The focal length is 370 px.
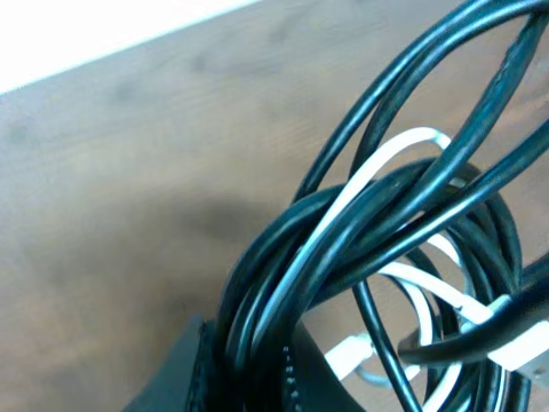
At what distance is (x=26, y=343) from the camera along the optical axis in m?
0.234

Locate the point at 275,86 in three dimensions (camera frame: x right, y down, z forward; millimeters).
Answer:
(0, -121, 378)

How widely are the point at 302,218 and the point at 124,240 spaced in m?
0.232

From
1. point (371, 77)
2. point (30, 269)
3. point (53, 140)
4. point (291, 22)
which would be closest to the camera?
point (30, 269)

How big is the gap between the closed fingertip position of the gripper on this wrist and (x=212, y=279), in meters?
0.174

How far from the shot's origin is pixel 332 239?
0.248 feet

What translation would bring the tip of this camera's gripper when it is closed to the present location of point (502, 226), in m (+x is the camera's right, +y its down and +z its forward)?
(0.070, -0.028, 0.011)

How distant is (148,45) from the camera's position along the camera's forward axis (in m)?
0.410

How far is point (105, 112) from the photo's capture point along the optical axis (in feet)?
1.153

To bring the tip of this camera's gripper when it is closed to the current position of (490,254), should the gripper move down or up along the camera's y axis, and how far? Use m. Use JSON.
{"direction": "up", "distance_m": 0.021}

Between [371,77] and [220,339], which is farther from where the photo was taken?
[371,77]

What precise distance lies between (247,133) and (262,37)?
149 millimetres

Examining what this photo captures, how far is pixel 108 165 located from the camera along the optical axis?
316mm

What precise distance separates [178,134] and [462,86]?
286 millimetres

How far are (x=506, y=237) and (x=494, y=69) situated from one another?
369mm

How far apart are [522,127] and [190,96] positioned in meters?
0.313

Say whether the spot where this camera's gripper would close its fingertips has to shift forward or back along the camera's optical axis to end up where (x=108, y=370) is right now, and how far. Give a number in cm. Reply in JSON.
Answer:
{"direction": "forward", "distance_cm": 13.3}

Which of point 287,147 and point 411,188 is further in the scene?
point 287,147

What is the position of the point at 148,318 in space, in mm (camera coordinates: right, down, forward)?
(-87, 77, 247)

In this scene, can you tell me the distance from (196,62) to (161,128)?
10.1cm

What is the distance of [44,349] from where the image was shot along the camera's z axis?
233mm

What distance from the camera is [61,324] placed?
24.2 cm

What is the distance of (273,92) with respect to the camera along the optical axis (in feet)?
1.226

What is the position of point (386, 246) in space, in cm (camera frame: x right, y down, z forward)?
(2.3, 0.8, 7.9)

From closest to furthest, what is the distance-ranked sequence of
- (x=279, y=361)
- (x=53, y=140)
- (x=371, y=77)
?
(x=279, y=361), (x=53, y=140), (x=371, y=77)

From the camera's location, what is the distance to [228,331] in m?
0.079
